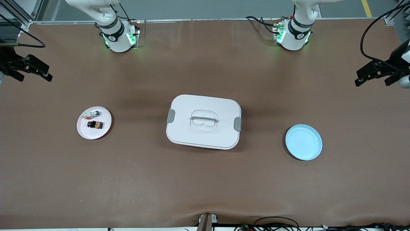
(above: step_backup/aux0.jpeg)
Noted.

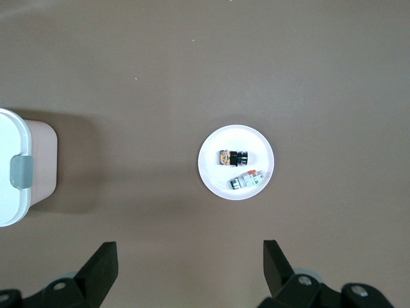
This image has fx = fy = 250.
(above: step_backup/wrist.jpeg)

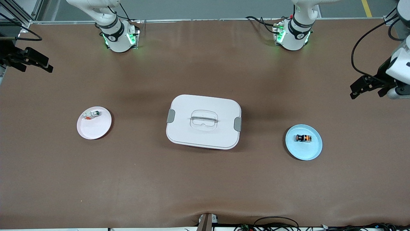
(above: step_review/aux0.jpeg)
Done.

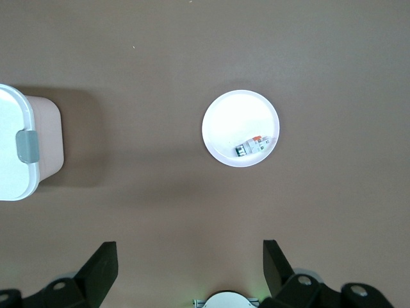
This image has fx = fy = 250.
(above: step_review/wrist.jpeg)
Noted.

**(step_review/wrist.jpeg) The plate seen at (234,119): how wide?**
18.6cm.

